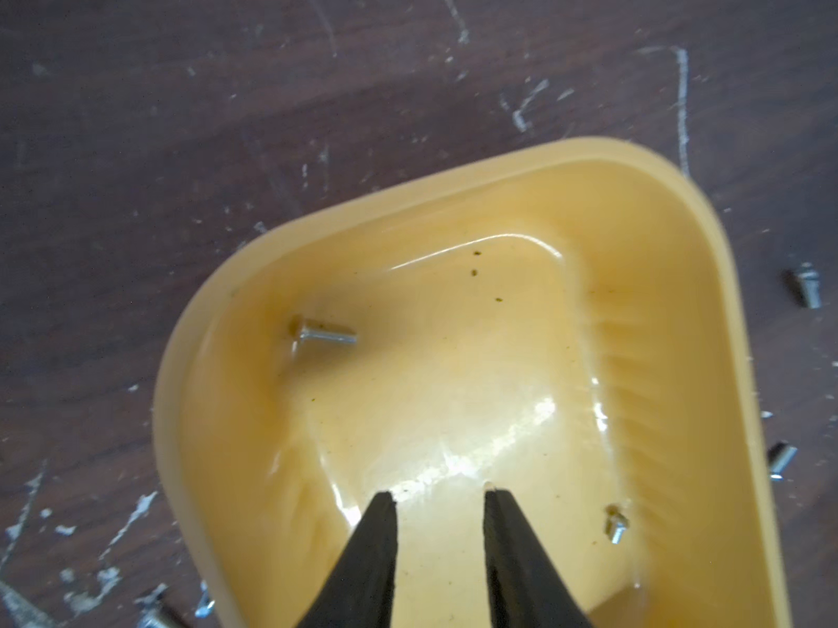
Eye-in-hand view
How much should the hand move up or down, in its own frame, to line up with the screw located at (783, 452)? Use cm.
down by 7.3 cm
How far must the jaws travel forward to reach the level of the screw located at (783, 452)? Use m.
0.085 m
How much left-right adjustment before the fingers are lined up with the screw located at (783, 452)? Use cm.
right by 20.1 cm
